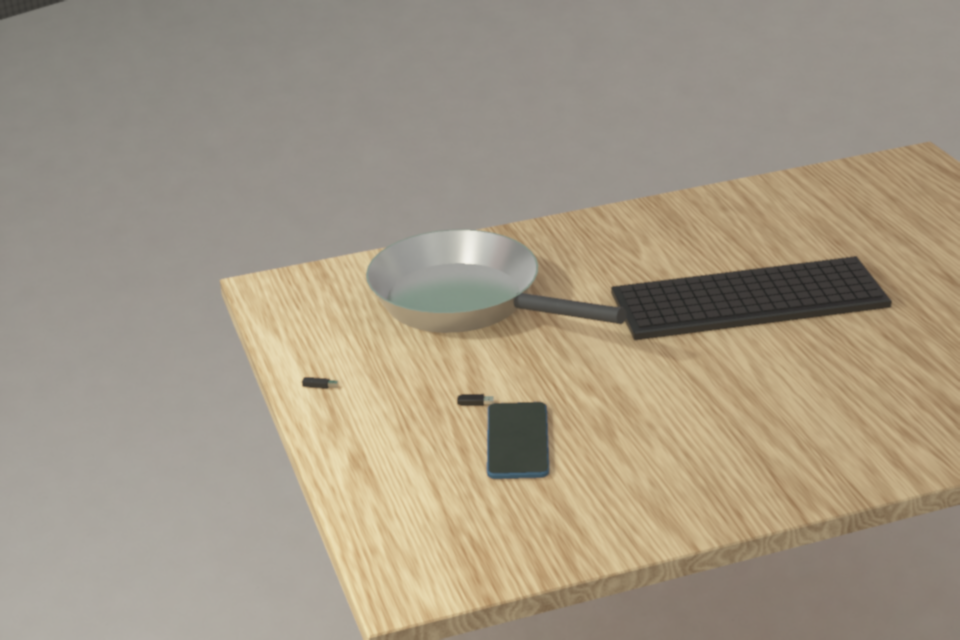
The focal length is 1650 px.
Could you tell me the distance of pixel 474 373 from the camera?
2.14 m

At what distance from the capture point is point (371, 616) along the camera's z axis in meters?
1.74

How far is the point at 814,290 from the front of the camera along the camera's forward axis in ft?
7.38

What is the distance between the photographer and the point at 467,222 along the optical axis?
3.89m

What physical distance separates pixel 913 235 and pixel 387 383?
2.722ft

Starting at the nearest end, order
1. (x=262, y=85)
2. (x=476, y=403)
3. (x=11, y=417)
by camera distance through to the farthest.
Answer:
(x=476, y=403) → (x=11, y=417) → (x=262, y=85)

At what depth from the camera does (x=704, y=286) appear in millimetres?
2273

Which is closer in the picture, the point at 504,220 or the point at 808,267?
the point at 808,267

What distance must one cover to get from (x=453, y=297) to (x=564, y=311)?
0.20 m

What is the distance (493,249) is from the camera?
7.780ft

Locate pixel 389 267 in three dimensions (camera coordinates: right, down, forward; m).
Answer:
(-0.129, -0.075, 2.344)

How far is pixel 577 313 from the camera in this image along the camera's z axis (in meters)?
2.15

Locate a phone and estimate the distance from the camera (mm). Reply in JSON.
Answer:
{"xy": [517, 440], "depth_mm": 1987}

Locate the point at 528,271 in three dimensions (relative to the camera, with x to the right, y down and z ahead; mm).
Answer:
(68, -68, 2305)

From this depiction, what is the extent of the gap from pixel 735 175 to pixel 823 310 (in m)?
1.87

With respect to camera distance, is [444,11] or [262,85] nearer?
[262,85]

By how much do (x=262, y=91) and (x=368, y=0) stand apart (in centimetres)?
76.2

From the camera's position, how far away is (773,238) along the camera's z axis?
2.42 metres

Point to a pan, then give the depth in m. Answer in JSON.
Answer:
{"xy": [466, 282], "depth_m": 2.337}
